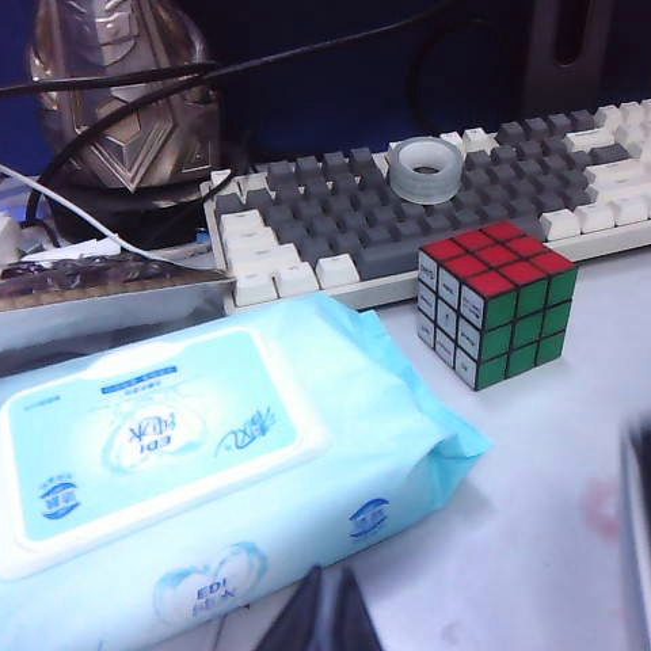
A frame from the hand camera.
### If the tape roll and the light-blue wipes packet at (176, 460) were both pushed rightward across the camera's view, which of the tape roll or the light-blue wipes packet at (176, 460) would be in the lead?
the tape roll

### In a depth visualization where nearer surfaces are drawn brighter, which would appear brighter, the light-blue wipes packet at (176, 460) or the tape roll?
the light-blue wipes packet

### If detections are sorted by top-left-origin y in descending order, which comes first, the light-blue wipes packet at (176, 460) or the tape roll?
the light-blue wipes packet

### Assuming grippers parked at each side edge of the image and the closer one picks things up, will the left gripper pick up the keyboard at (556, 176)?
no

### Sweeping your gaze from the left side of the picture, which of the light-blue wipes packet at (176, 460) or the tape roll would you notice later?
the tape roll

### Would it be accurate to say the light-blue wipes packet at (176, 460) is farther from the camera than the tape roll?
no

